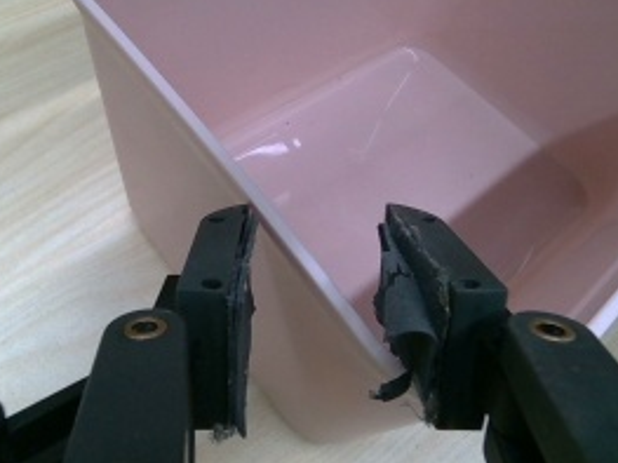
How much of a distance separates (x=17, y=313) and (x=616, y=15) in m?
0.288

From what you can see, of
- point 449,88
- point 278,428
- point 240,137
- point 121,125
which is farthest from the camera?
point 449,88

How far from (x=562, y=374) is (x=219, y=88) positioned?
7.88 inches

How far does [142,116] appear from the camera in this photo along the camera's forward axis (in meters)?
0.125

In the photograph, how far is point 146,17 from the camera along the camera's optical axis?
172mm

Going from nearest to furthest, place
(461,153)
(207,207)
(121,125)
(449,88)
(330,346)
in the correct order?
(330,346) → (207,207) → (121,125) → (461,153) → (449,88)

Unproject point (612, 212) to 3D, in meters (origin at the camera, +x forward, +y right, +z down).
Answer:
(0.266, 0.151, -0.010)

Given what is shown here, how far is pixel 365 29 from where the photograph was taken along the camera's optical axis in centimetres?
27.9

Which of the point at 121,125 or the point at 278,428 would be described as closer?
the point at 121,125

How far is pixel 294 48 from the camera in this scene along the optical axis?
0.813ft

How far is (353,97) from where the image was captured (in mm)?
285

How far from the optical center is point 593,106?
0.262 m

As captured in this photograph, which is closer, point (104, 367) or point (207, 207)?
point (104, 367)

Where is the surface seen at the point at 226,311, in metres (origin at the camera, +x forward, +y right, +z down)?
(0.072, -0.012, 0.011)

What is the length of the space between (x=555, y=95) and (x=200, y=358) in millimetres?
261

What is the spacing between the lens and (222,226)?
0.089 meters

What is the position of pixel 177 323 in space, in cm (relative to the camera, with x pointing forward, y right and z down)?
(6.9, -1.8, 1.3)

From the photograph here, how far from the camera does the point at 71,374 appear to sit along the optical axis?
19.6 cm

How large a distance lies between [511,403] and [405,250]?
3.2cm

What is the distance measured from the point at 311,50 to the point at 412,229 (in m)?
0.189

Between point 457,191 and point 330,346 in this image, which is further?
point 457,191

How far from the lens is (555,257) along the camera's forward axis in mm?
260

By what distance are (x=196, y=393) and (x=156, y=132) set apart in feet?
0.233
